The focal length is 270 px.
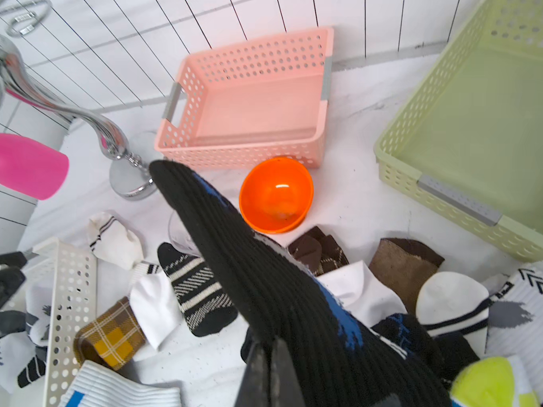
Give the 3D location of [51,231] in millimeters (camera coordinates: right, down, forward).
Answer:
(-506, 61, 609)

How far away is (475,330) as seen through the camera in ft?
0.860

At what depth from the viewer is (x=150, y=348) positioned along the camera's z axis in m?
0.418

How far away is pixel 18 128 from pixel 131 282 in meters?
0.542

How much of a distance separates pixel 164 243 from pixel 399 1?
1.714 feet

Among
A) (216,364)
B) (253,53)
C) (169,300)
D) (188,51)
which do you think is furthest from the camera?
(188,51)

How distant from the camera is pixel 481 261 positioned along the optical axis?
0.320 metres

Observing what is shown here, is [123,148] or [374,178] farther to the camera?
[123,148]

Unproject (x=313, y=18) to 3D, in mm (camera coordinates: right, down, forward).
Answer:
(73, -298, 463)

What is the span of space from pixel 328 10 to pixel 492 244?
406mm

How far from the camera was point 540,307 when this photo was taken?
0.842ft

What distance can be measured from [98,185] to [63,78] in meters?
0.284

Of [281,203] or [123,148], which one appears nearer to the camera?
[281,203]

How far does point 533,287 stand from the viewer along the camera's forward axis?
0.867 feet

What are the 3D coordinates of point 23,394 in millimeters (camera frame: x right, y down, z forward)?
(-433, 311, 461)

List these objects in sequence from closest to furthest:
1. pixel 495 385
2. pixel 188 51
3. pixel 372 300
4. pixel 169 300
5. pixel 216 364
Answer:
pixel 495 385
pixel 372 300
pixel 216 364
pixel 169 300
pixel 188 51

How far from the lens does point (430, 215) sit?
357 mm

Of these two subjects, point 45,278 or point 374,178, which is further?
point 45,278

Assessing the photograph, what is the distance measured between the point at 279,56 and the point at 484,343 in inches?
19.14

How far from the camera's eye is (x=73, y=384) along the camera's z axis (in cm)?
35.6

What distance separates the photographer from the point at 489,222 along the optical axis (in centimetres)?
26.8

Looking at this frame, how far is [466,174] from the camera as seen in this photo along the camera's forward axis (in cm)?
36.0

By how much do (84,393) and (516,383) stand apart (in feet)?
1.575
